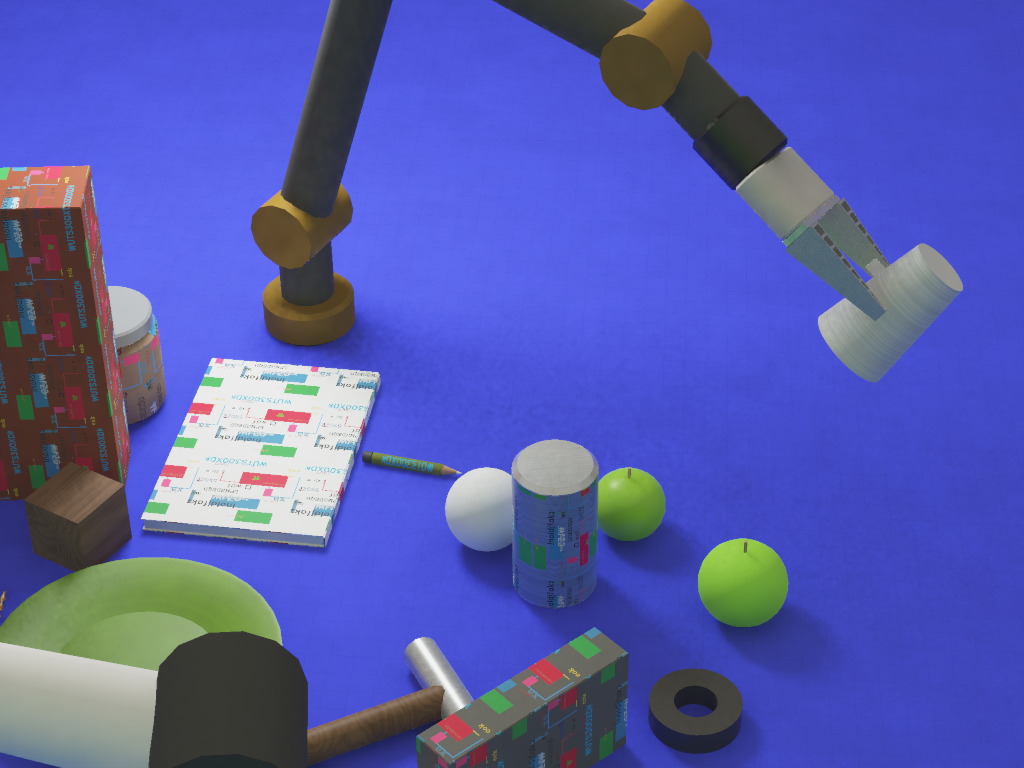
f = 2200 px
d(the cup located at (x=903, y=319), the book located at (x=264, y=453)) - 0.55 meters.
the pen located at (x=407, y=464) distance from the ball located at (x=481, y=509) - 0.14 meters.
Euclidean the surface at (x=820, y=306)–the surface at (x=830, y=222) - 0.32 meters.
